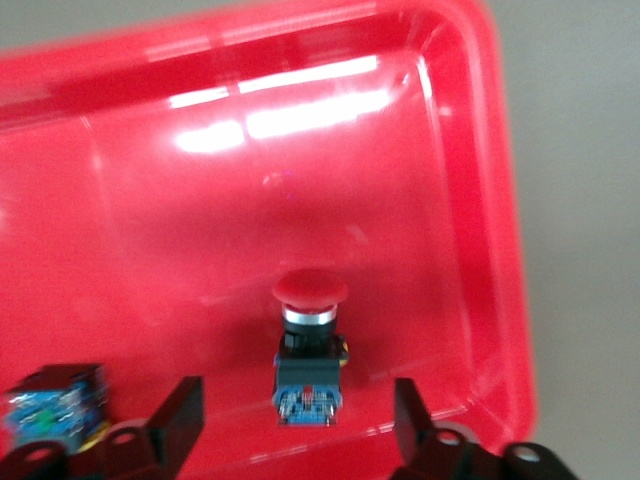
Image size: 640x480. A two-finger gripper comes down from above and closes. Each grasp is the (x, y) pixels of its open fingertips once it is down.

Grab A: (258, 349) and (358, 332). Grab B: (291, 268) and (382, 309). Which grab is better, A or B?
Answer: A

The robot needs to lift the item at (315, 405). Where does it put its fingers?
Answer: [[256, 343], [362, 340]]

